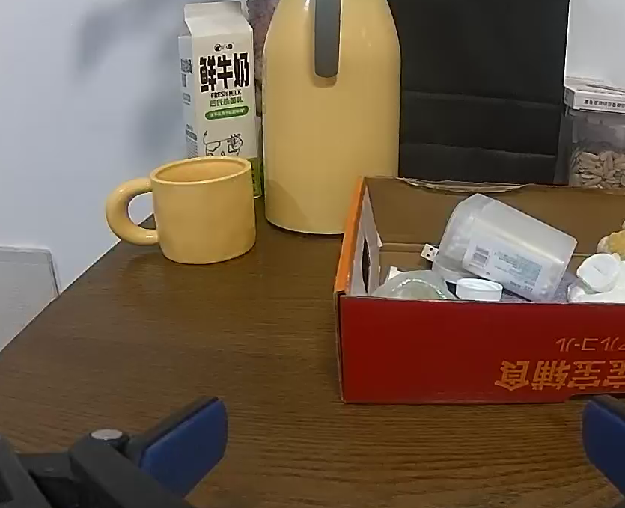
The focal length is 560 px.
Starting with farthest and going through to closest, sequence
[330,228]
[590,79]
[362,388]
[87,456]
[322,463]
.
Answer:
[590,79] > [330,228] > [362,388] > [322,463] > [87,456]

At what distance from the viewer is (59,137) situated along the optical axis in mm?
860

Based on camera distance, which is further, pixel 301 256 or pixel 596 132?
pixel 596 132

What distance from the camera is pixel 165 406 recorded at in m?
0.317

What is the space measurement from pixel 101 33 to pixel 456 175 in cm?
57.9

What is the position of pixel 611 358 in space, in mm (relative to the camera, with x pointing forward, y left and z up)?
(274, -164, -59)

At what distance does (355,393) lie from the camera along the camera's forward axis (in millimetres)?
307

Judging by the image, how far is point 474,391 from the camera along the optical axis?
295 millimetres

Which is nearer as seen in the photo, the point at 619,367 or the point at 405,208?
the point at 619,367

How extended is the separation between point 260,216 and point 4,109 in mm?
597

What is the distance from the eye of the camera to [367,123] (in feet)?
1.682

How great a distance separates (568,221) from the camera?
18.55 inches

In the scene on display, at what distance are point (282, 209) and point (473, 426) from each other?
1.061ft

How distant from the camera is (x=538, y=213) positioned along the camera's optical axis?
1.553ft

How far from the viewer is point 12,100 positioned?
85.2cm

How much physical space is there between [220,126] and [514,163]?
0.343 metres

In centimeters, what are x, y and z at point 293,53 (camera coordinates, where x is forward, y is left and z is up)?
(48.8, 2.2, 18.2)

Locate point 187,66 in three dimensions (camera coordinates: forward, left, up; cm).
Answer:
(60.0, 14.7, 21.0)

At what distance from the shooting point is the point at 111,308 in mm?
428

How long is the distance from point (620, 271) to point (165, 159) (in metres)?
0.678

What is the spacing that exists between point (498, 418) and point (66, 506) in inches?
10.02

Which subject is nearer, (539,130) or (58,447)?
(58,447)

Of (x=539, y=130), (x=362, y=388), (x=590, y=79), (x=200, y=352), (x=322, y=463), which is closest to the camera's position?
(x=322, y=463)
